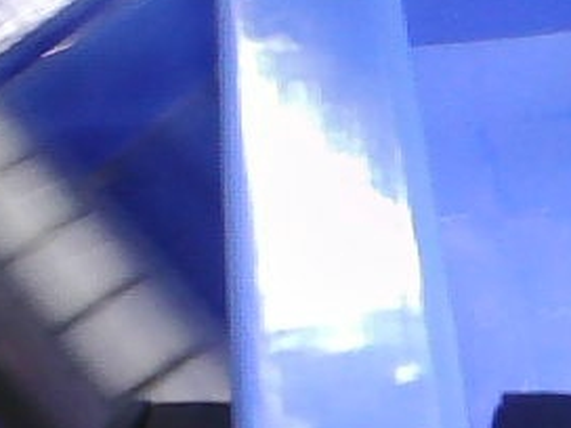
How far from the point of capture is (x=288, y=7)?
0.129 meters

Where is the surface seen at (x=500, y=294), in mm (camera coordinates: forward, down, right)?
(291, 23, 61)

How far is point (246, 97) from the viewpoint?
0.405 ft

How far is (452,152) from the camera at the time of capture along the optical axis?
1.015ft

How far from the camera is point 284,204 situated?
11.8 centimetres

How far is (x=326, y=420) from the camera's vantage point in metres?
0.101

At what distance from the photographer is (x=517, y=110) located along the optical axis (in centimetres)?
31.4

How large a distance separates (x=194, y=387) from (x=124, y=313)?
0.039m

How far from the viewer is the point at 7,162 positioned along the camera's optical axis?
42.6cm

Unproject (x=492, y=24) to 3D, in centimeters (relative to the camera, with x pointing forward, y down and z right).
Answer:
(31.6, -5.9, 6.4)

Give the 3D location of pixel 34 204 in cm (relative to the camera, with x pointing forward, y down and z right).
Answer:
(41.2, -0.4, -9.7)

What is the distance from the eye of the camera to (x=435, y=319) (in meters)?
0.108

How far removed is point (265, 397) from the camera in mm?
103
